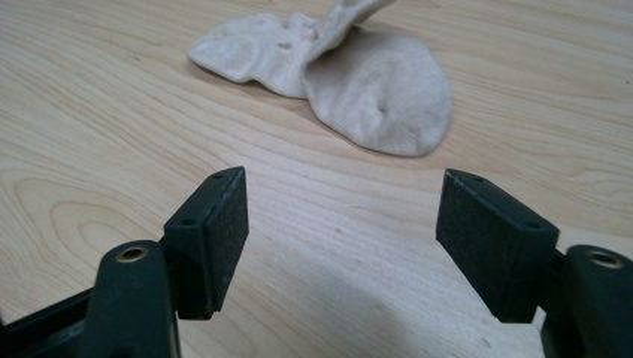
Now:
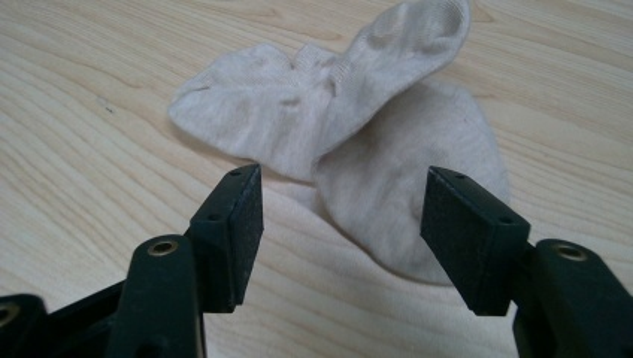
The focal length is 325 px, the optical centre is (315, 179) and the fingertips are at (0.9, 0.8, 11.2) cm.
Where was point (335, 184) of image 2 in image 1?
[319, 93]
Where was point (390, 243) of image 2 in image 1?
[362, 128]
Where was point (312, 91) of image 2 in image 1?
[301, 42]
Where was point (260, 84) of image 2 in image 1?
[261, 35]
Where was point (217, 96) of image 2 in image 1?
[226, 41]
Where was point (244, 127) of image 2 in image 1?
[247, 62]
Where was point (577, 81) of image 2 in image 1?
[503, 41]
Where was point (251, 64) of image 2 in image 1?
[254, 23]
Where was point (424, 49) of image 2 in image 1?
out of view
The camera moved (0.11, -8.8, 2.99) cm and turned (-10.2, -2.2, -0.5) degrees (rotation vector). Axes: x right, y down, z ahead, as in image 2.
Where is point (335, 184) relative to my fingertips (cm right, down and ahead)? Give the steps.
Match in image 1: (319, 93)
Lens distortion: small
Without the rotation = (319, 93) rotated by (10.2, 2.2, 0.5) degrees = (333, 27)
Shift in y = 27 - 184 = -157 px
Pixels from centre = 27 - 179 = -152 px
Depth = (focal length * move down - pixels from centre * move ahead) / shift = (325 * (-8.8) - (-152) * 2.99) / (-157) = (-2860 - (-454.48)) / (-157) = -2405.52 / (-157) = 15.3 cm
Right of the camera = (x - centre x) * depth / focal length = (335 - 315) * 15.3 / 325 = 0.9 cm
Down from the camera = (y - centre y) * depth / focal length = (184 - 179) * 15.3 / 325 = 0.2 cm
From the fingertips = (right, down, depth) - fingertips = (0.9, 0.2, 15.3) - (0.9, 0.8, 11.2) = (0.0, -0.6, 4.1) cm
Between the fingers? no
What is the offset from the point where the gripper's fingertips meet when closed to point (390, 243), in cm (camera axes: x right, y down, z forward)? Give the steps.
Match in image 1: (362, 128)
Lens distortion: small
Without the rotation = (362, 128) rotated by (10.2, 2.2, 0.5) degrees = (378, 66)
Shift in y = 66 - 243 = -177 px
Pixels from centre = 66 - 179 = -113 px
Depth = (focal length * move down - pixels from centre * move ahead) / shift = (325 * (-8.8) - (-113) * 2.99) / (-177) = (-2860 - (-337.87)) / (-177) = -2522.13 / (-177) = 14.2 cm
Right of the camera = (x - centre x) * depth / focal length = (390 - 315) * 14.2 / 325 = 3.3 cm
Down from the camera = (y - centre y) * depth / focal length = (243 - 179) * 14.2 / 325 = 2.8 cm
From the fingertips = (right, down, depth) - fingertips = (3.3, 2.8, 14.2) - (0.9, 0.8, 11.2) = (2.4, 2.0, 3.0) cm
Between the fingers? no
